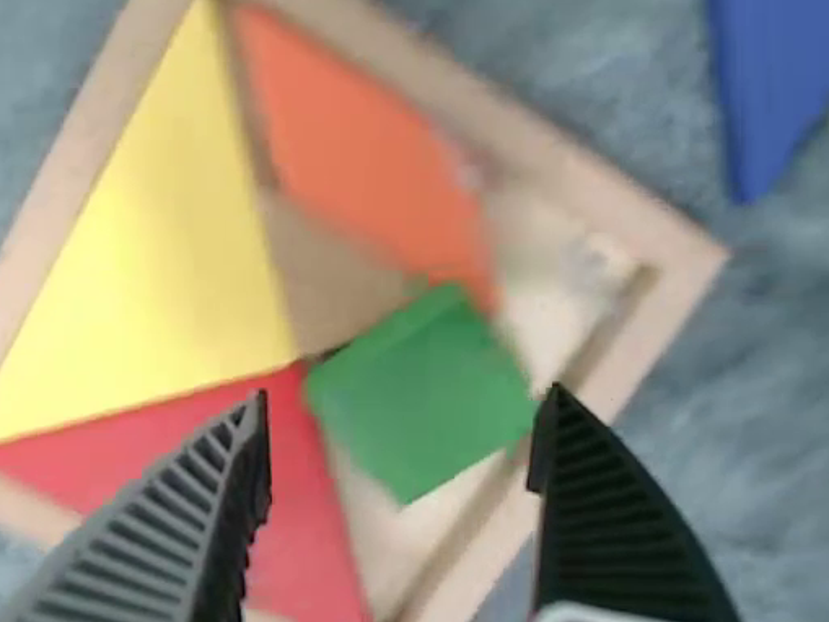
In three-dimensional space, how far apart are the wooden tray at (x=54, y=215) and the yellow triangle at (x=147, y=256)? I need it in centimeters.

1.8 centimeters

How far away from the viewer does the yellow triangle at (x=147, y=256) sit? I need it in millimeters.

140 millimeters

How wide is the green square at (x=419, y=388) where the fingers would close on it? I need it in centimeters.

3.8 centimeters

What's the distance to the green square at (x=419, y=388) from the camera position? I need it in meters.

0.143 meters

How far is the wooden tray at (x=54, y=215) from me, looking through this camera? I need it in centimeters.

13.7 centimeters

